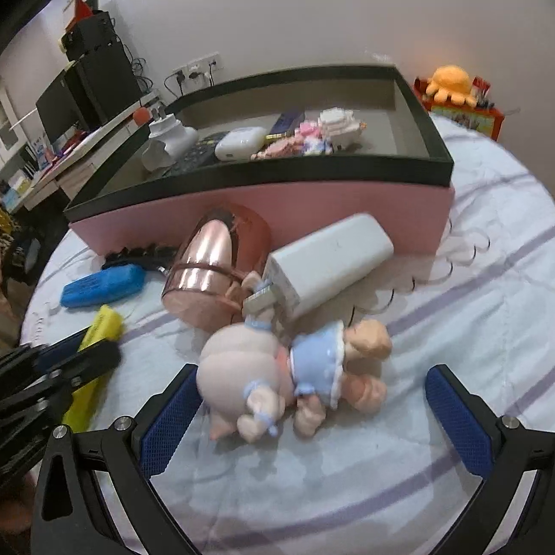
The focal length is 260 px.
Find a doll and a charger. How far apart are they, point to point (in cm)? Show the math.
Doll: pixel (249, 376), depth ≈ 8.4 cm
Charger: pixel (303, 274), depth ≈ 8.9 cm
Offset across the image ≈ 3.9 cm
Depth offset = 8.9 - 8.4 = 0.5 cm
Straight-line distance = √(offset across the image² + depth offset²) = √(3.9² + 0.5²) = 3.9 cm
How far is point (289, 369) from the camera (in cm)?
9.4
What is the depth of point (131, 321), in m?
0.141
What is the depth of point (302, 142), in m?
0.166
